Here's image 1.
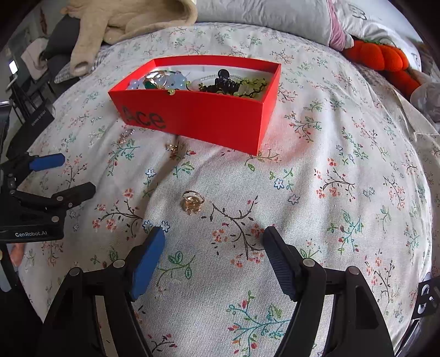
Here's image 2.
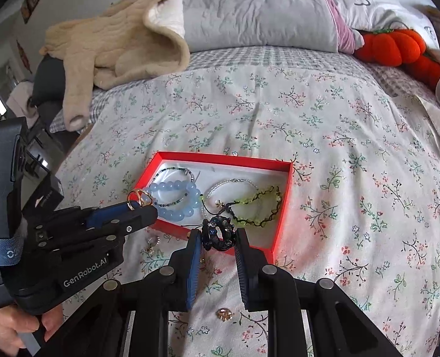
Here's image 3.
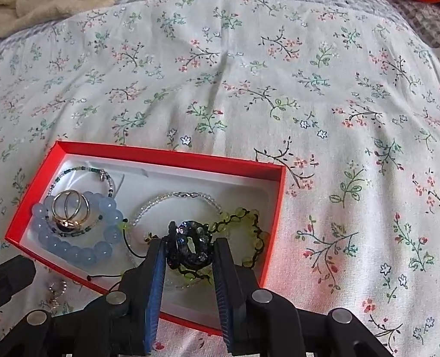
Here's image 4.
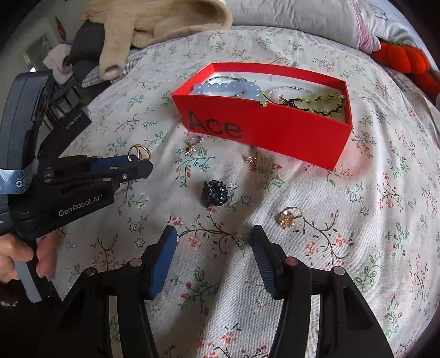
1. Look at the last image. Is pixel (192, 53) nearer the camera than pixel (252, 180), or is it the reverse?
Pixel (252, 180)
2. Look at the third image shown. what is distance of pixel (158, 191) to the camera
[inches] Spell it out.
Seven inches
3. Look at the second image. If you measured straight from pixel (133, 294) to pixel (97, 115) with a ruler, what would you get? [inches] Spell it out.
Thirty-two inches
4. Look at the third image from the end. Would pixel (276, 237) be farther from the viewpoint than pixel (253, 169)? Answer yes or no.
No
